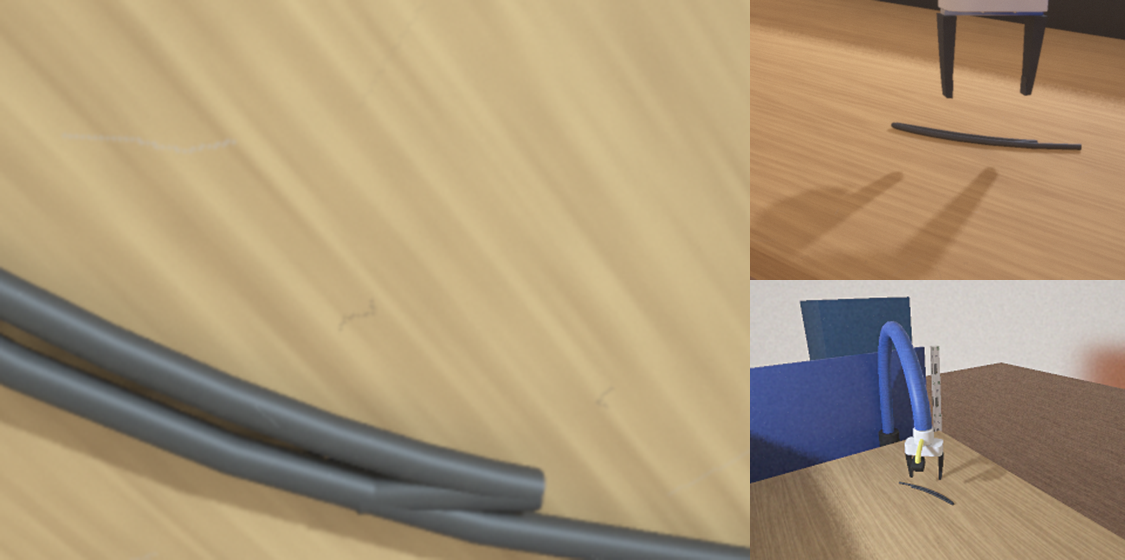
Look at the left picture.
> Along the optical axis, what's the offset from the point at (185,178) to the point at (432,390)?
0.021 meters
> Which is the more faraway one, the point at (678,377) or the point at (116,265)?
The point at (678,377)
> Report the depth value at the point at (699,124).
0.145 meters
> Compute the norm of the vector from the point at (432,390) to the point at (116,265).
0.054 meters
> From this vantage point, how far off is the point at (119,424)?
0.142 meters
